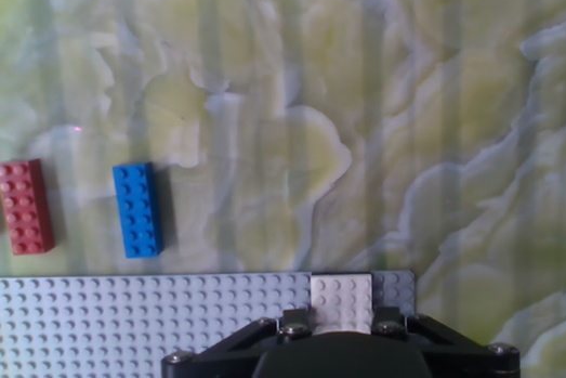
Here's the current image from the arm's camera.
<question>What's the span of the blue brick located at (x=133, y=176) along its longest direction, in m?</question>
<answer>0.047 meters.</answer>
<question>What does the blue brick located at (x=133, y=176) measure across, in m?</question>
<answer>0.018 meters.</answer>
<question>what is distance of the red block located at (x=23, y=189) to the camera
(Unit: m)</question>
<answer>0.240 meters.</answer>
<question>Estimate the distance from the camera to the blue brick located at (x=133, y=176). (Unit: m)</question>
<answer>0.240 meters.</answer>
